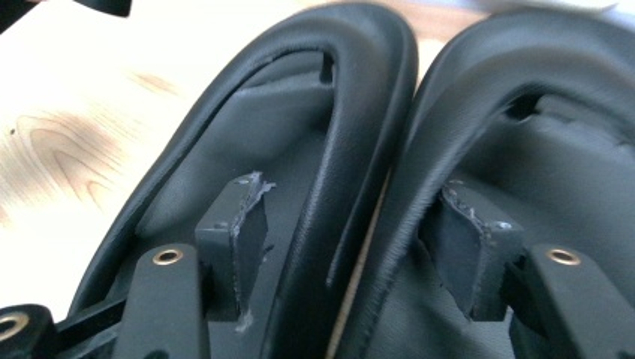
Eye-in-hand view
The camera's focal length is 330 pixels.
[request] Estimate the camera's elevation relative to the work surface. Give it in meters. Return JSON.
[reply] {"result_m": 0.141}
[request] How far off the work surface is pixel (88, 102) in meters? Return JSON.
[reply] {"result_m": 0.000}
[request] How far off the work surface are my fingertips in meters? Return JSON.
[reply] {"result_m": 0.039}
